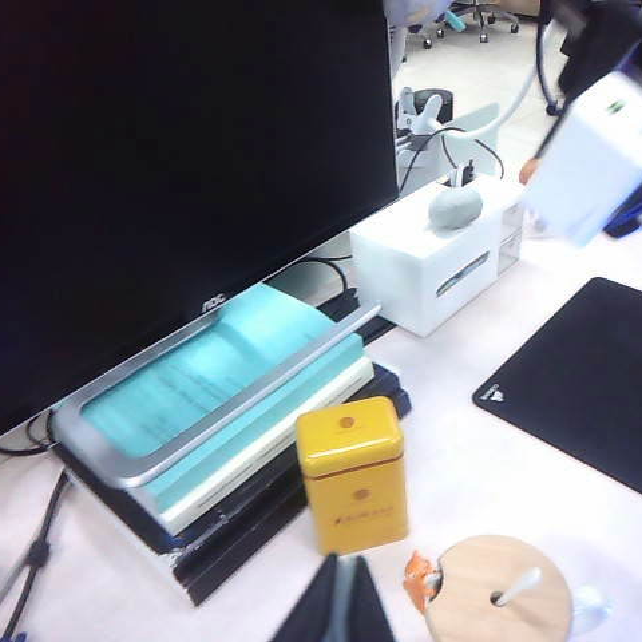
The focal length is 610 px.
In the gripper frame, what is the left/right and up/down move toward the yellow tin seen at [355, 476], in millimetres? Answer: left 34 millimetres; down 268 millimetres
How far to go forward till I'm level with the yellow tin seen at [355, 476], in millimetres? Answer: 304 millimetres
